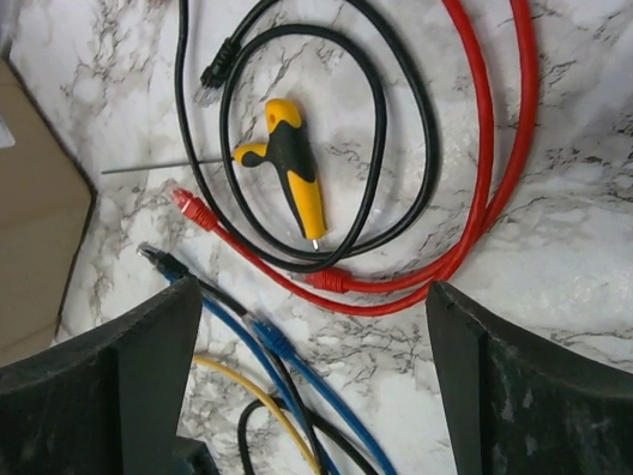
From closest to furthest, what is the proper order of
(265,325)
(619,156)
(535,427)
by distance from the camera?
1. (535,427)
2. (619,156)
3. (265,325)

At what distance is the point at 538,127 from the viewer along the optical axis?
0.175 meters

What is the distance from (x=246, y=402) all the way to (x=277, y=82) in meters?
0.272

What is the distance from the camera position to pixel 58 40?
1.290 ft

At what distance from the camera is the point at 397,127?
21.5 cm

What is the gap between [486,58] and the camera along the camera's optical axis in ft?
0.585

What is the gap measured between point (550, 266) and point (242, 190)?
0.188 metres

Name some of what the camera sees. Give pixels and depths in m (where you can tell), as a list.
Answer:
- yellow-handled screwdriver [294, 167]: 0.246 m
- black cable coil [381, 118]
- loose red cable [483, 167]

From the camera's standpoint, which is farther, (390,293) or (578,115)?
(390,293)

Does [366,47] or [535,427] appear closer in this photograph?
[535,427]

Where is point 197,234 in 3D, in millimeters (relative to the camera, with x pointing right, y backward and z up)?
(-90, -359, 2)

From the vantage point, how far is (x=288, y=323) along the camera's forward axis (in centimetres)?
32.4

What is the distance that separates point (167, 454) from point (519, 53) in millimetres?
170

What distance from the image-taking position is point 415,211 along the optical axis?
0.713ft

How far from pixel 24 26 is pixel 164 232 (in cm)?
23.5

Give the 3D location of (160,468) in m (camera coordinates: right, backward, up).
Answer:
(-0.038, -0.116, -0.056)

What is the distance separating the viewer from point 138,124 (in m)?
0.358

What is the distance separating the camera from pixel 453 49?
0.186 meters
